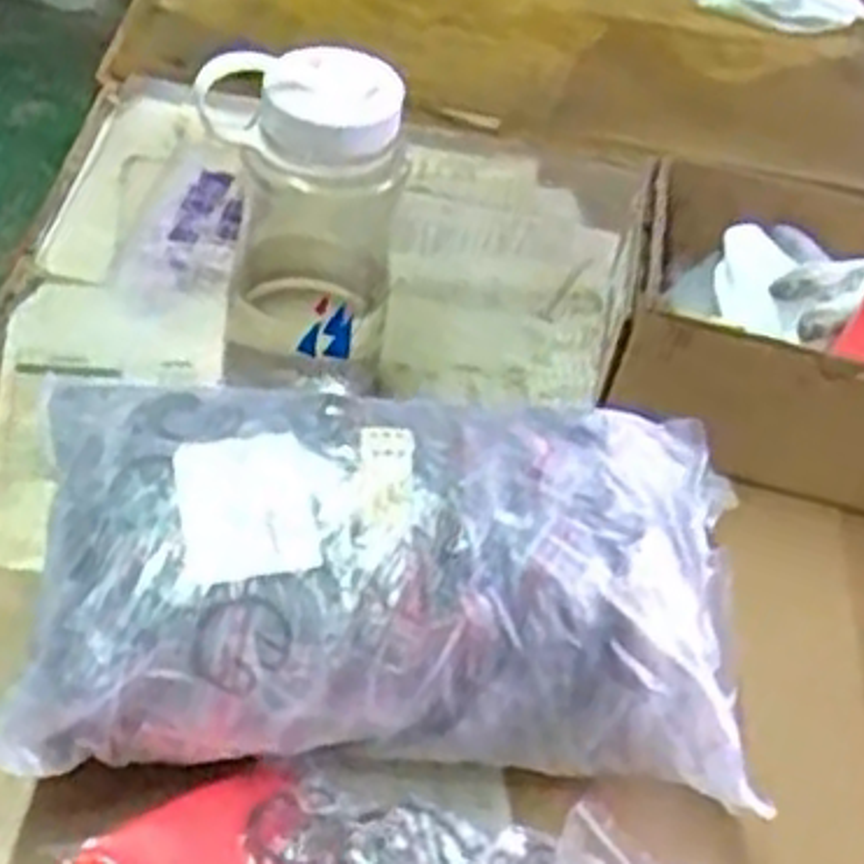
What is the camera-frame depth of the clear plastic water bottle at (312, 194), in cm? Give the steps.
Edges: (296, 47), (328, 372)
Real size across the line of sight ≈ 16.5 cm
Apparent size = sqrt((328 - 296)^2 + (372 - 47)^2) = 327 px
Focal length ≈ 1340 px
Distance from the camera = focal length * real size / apparent size = 1340 * 16.5 / 327 = 67.6 cm
